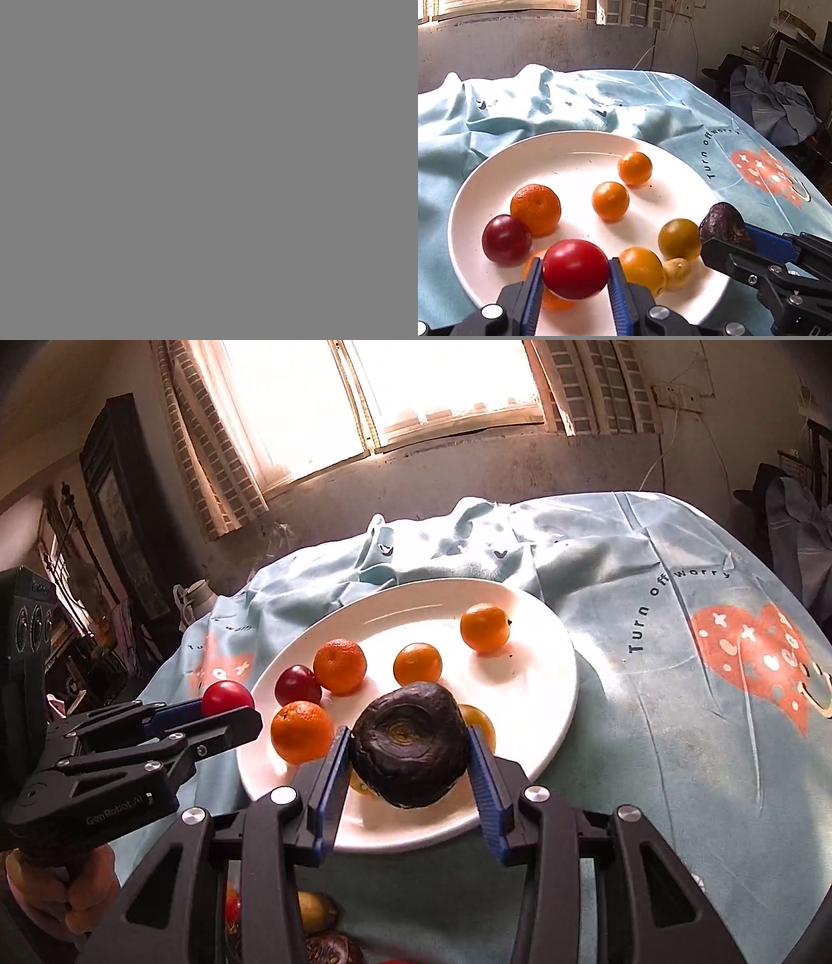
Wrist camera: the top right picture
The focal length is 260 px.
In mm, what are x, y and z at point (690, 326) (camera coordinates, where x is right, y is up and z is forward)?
(23, -48, 68)

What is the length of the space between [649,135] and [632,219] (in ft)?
0.50

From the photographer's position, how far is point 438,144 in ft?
0.78

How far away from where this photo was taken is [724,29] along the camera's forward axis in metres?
1.16

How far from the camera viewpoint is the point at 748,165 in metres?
0.37

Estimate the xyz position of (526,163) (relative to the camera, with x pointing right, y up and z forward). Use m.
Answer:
(-0.107, 0.006, 0.265)

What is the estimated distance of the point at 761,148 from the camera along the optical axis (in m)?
0.43

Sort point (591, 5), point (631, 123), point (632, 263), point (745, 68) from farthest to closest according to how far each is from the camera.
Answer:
1. point (745, 68)
2. point (591, 5)
3. point (631, 123)
4. point (632, 263)

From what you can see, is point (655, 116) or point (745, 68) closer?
point (655, 116)

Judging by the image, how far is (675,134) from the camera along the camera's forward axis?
0.39m

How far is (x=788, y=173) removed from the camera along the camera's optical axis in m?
0.40

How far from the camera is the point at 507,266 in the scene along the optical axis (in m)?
0.17

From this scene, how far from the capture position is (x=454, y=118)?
13.41 inches

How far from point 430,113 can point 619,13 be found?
65.7 cm

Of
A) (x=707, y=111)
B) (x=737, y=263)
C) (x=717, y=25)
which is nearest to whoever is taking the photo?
(x=737, y=263)

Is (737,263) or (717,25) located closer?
(737,263)

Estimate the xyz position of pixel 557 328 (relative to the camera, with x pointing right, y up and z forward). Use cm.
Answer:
(-4.3, -10.9, 14.5)

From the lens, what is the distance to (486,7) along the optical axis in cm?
66.9

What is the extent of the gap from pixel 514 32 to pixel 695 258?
941 mm

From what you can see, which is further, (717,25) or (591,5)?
(717,25)

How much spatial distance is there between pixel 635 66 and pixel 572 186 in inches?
38.71

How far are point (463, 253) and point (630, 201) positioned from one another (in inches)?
6.73

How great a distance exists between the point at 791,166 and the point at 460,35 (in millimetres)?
1043
